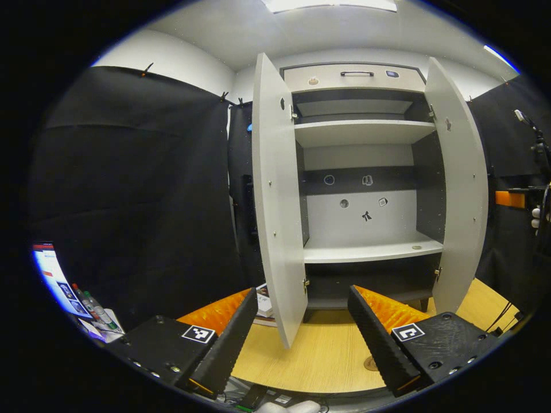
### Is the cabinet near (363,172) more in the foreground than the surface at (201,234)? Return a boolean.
true

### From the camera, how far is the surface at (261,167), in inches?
Somewhere near 10.4 in.

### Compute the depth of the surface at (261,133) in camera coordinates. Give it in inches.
Looks like 10.5 in.

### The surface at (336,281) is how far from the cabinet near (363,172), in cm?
About 50.4 cm, straight-line.

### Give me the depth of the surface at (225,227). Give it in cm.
The depth is 99.0 cm.

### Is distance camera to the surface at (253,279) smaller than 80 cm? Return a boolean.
false

